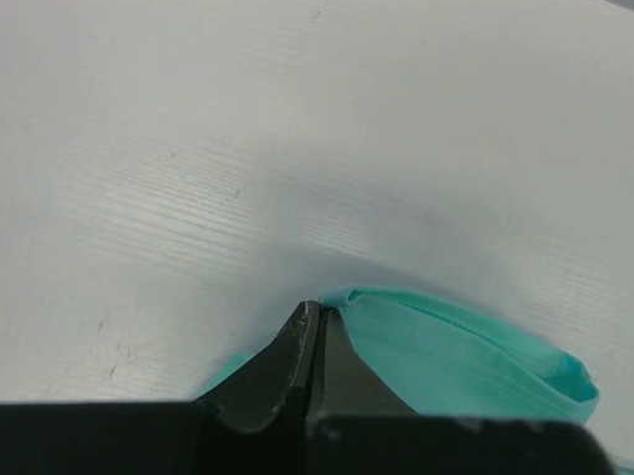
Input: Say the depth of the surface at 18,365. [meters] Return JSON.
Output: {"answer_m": 0.234}
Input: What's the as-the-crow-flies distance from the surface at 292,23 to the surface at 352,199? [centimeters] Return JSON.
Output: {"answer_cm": 8.8}
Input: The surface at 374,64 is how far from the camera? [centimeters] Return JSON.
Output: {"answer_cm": 24.1}
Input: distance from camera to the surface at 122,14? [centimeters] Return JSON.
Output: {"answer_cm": 23.3}
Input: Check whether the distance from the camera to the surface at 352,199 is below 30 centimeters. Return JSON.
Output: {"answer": true}
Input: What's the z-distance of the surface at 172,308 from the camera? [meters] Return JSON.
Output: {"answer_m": 0.239}
